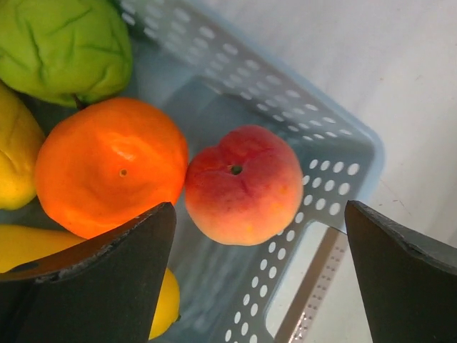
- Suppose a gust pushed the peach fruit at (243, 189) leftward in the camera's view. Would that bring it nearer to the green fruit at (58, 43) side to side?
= yes
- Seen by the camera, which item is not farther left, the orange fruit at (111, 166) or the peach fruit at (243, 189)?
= the peach fruit
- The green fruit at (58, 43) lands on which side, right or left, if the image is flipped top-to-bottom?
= left
